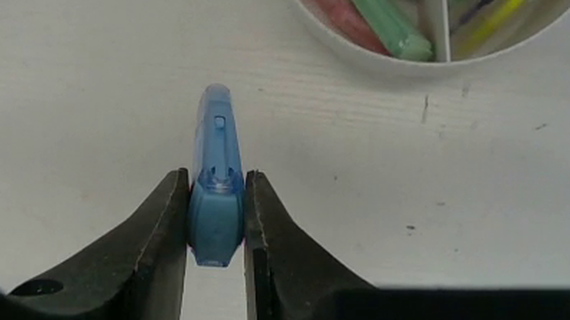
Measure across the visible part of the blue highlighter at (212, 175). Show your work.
True size ≈ 1.2 cm
Endpoints: (193, 175), (243, 175)
Size in the image = 243 - 193 = 50 px
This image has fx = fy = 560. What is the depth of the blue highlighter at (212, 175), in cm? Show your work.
Depth = focal length · true size / size in the image = 560 · 1.2 / 50 = 13.4 cm
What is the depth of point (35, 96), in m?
0.369
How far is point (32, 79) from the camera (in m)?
0.369
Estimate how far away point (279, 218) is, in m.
0.108
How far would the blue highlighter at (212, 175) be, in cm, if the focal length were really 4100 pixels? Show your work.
Depth = focal length · true size / size in the image = 4100 · 1.2 / 50 = 98.4 cm
